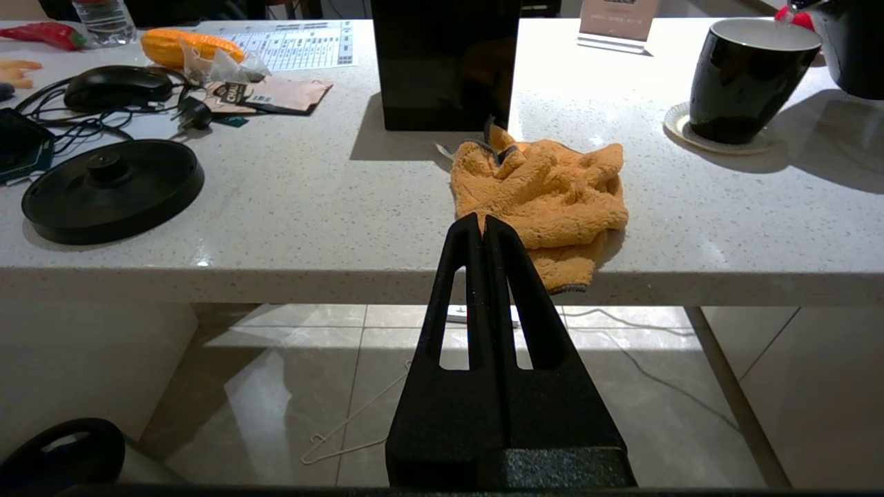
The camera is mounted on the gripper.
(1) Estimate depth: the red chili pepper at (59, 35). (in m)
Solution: It's roughly 0.688 m from the lens.
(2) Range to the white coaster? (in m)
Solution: Looks like 0.494 m.
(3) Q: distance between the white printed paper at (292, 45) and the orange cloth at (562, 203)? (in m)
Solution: The distance is about 0.548 m.
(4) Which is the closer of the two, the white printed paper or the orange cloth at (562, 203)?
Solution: The orange cloth is the nearer one.
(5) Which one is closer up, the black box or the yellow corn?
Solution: The nearer one is the black box.
